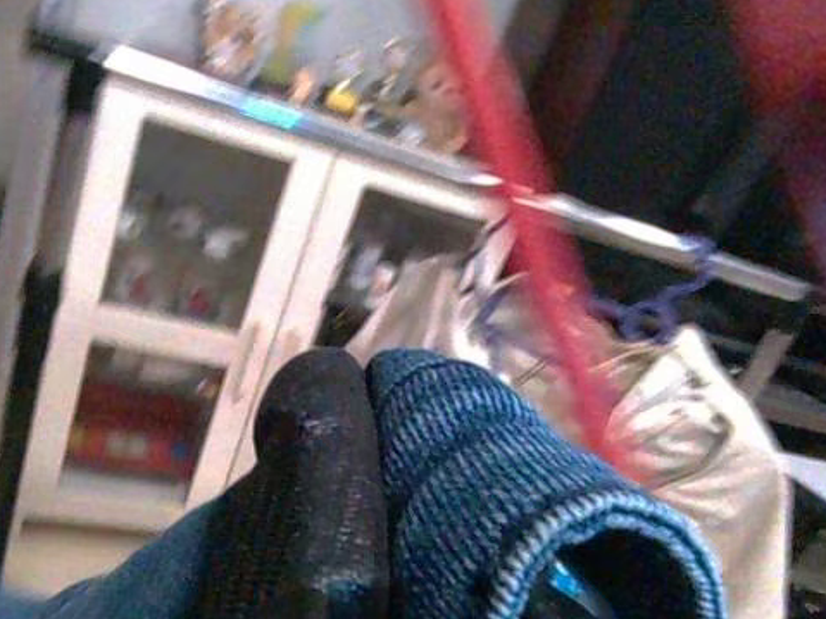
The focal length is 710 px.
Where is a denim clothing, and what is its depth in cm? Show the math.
Location: (490, 493)
Endpoints: (392, 547), (704, 547)
Size in the image = 704 - 392 = 312 px
Real size: about 2.8 cm
Distance from the camera = focal length * real size / size in the image = 710 * 2.8 / 312 = 6.4 cm
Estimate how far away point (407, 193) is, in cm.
110.9
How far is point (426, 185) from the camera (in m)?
1.114
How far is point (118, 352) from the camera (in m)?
1.132
